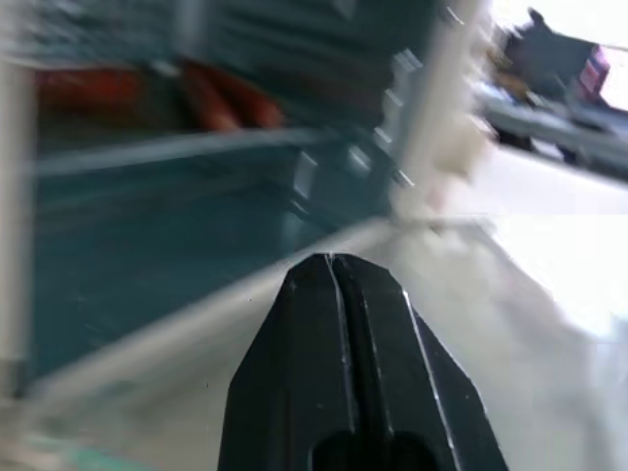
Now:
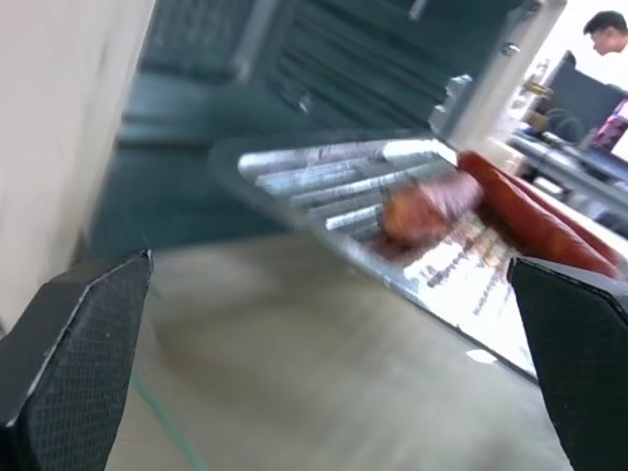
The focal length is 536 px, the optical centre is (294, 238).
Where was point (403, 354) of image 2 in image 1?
hidden
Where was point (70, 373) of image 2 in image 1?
on the gripper
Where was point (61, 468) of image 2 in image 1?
on the gripper
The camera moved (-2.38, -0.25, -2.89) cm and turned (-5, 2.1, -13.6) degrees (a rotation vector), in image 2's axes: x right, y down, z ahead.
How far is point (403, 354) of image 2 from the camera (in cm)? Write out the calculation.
In image 1: hidden, so can't triangulate
Estimated depth ≈ 27.8 cm
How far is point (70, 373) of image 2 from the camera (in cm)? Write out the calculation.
In image 1: it moves with the camera, so can't triangulate
Estimated depth ≈ 6.7 cm
